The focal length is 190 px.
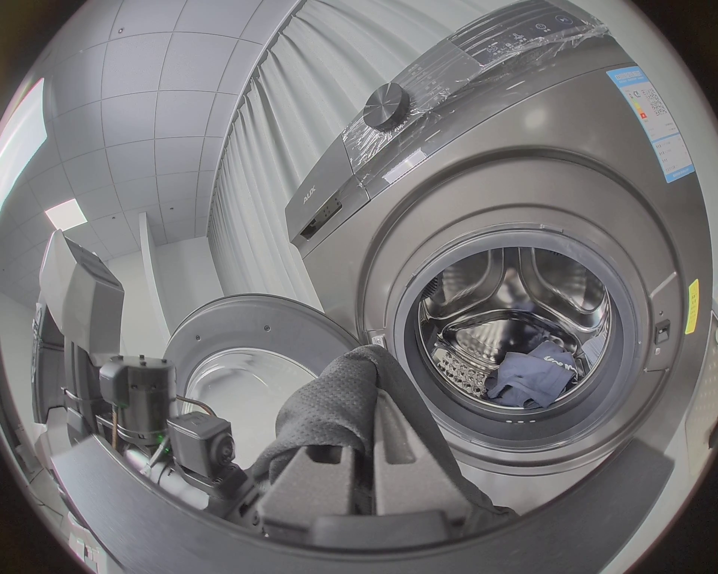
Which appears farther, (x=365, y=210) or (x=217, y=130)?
(x=217, y=130)

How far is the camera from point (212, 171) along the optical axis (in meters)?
2.148

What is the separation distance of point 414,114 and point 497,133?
0.279 feet

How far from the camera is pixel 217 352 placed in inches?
10.41

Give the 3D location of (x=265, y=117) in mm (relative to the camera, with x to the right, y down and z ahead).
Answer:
(-752, -1370, 1157)

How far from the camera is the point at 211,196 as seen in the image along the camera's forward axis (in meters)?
2.616

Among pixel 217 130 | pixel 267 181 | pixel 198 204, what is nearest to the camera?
pixel 267 181

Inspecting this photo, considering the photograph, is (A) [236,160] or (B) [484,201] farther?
(A) [236,160]

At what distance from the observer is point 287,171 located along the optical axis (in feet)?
3.679

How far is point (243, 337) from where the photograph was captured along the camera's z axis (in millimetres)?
272

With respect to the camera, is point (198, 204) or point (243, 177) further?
point (198, 204)

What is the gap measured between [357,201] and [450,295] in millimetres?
390

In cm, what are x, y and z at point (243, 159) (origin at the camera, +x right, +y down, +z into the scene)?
(-116.5, -128.9, 155.9)

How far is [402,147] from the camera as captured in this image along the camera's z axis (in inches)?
7.20

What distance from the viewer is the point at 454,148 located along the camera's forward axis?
0.152 metres

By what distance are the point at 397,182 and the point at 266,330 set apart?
0.273 metres

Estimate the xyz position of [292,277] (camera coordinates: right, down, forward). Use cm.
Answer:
(-49.2, -7.0, 139.2)

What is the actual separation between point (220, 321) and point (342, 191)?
0.273m

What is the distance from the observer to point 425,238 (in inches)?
8.58

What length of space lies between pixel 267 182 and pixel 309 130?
1.923 ft

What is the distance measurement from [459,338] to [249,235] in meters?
1.995

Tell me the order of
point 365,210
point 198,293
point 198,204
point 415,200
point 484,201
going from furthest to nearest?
point 198,293, point 198,204, point 365,210, point 415,200, point 484,201

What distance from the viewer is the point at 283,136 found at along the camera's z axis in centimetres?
107.1
